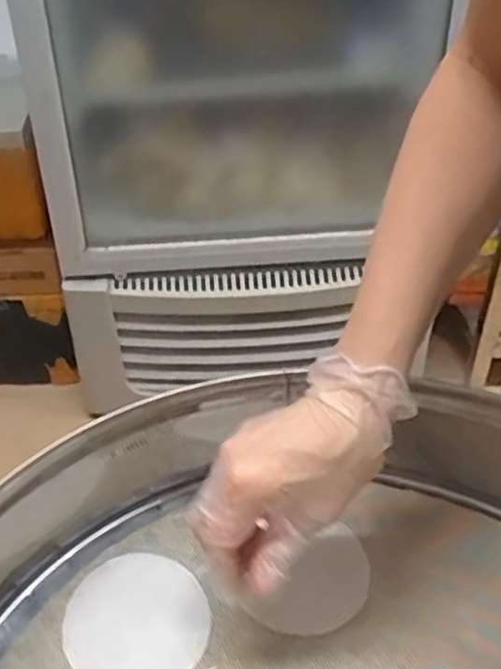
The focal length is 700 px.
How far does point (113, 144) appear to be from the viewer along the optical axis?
3.542ft

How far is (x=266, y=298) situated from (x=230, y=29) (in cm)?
44.0

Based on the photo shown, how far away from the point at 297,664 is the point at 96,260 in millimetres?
806

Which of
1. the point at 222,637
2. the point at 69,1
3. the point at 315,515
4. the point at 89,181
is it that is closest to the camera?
the point at 315,515

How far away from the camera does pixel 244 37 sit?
1.081 meters

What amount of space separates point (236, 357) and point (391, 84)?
0.536m

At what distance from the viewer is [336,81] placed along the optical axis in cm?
113.0

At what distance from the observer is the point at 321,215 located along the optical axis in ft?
3.887

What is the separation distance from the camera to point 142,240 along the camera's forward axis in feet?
3.754

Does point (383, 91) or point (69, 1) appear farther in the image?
point (383, 91)

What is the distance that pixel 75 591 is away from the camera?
0.479 meters

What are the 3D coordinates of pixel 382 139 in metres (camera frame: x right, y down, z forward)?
(0.212, -0.317, 1.153)

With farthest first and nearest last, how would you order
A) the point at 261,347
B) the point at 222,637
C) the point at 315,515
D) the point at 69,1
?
the point at 261,347
the point at 69,1
the point at 222,637
the point at 315,515

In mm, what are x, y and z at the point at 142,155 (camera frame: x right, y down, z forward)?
(-174, -289, 1105)

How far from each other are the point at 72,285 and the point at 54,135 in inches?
9.85

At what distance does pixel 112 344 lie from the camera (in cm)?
123.1

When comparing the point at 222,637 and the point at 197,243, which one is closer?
the point at 222,637

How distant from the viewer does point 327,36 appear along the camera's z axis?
3.612 ft

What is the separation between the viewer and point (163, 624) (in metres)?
0.465

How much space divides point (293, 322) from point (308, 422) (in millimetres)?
878

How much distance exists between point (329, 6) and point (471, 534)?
0.856m

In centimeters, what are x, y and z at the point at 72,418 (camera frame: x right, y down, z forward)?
(-34.3, 16.1, 133.0)

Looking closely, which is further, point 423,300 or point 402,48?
point 402,48
